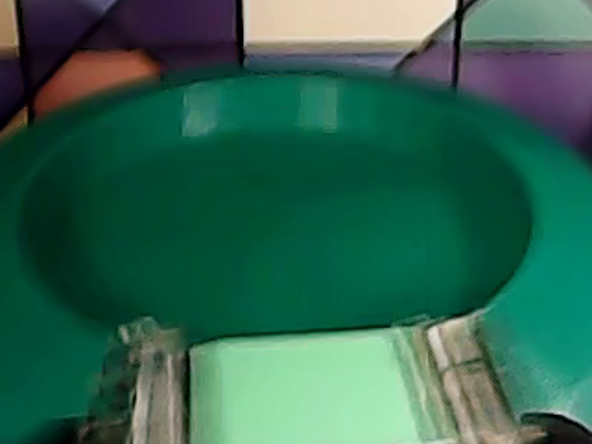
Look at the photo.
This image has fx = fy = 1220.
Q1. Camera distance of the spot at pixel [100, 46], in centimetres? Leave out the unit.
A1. 33.2

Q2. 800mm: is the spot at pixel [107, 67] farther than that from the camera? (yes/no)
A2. No.

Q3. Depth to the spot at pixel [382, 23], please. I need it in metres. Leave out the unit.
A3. 0.335

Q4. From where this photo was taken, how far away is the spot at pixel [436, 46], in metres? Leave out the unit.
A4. 0.340

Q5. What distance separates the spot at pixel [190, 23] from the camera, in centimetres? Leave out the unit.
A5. 33.1

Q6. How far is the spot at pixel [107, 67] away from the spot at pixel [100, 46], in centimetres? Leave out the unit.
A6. 0.6

